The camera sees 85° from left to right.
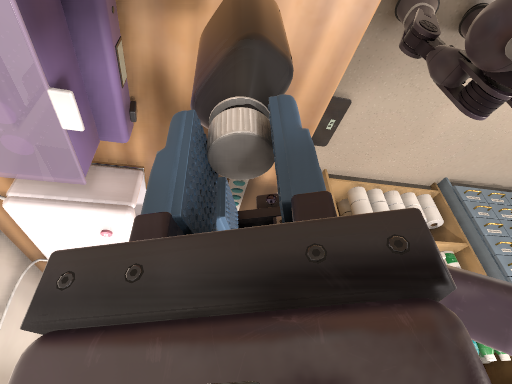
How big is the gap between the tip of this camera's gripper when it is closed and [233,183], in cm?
33.5

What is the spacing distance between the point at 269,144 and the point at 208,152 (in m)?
0.026

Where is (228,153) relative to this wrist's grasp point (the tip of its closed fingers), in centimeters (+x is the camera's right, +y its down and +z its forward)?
(-0.5, 0.9, -0.9)

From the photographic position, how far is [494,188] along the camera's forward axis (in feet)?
6.337

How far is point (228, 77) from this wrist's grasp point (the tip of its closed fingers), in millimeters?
29

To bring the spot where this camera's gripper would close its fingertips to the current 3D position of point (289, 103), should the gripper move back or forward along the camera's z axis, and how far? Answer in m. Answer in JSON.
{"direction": "back", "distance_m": 0.022}

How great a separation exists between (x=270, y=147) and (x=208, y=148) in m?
0.026

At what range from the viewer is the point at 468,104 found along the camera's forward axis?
717mm

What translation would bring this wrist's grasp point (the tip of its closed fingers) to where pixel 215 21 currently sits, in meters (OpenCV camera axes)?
(-0.018, -0.082, 0.047)

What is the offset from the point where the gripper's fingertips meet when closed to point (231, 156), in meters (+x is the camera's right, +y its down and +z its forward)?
(-0.003, 0.010, -0.008)

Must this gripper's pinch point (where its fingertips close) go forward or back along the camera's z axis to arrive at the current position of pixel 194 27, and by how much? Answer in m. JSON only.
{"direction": "forward", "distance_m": 0.153}

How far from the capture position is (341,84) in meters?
1.241

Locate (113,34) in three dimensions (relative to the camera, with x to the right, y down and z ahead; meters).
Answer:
(-0.130, -0.144, 0.257)

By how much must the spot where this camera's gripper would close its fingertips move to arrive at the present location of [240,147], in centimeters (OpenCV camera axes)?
(0.1, 0.7, -1.2)

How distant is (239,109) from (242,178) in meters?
0.032

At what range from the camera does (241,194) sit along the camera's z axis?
48.9 cm

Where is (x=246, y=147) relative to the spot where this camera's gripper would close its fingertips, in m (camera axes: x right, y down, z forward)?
(0.003, 0.007, -0.011)

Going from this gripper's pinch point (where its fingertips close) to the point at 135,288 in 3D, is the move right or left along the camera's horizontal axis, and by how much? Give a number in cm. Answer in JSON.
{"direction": "left", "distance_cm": 2.1}

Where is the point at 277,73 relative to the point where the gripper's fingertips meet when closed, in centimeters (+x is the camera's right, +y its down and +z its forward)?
(1.7, -3.1, 0.5)

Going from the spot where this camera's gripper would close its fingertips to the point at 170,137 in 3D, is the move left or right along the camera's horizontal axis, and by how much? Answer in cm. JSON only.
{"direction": "left", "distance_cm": 2.5}
